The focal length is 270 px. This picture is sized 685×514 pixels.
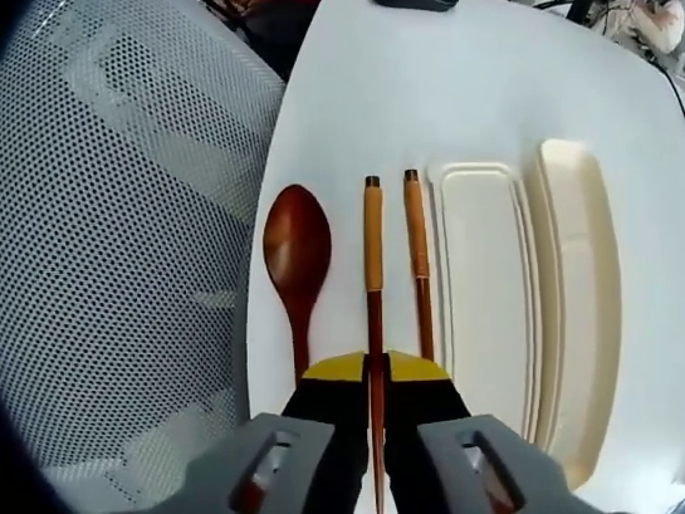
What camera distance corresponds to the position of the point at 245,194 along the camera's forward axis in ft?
0.597

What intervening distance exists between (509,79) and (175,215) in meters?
0.265

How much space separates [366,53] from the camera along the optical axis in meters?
0.175

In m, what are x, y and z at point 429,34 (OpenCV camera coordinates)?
(0.074, -0.202, 0.169)

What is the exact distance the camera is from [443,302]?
0.438 ft

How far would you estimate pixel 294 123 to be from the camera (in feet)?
0.564

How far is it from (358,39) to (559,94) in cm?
18.9

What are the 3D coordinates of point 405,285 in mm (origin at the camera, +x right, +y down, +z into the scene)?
(33, 16, 139)

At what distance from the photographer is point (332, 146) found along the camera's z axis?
0.163 m

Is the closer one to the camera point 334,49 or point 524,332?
point 524,332

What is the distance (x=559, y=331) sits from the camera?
0.107 metres

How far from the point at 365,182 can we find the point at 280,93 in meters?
0.124

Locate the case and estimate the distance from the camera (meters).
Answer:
(482, 293), 0.130 meters

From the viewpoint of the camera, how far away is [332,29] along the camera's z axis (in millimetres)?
190

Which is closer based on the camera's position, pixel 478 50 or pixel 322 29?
pixel 478 50

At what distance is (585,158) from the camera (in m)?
0.108

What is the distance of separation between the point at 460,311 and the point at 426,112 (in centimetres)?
13.1
